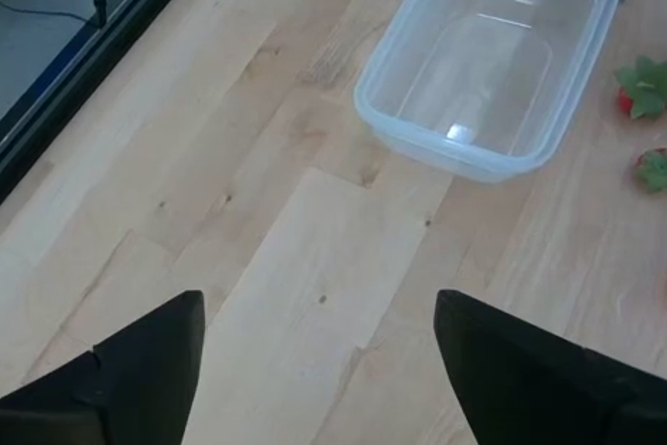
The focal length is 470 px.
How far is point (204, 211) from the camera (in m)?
0.33
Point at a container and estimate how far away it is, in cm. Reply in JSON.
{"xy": [475, 76], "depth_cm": 34.2}
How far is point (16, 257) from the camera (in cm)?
34.6
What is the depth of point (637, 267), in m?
0.27
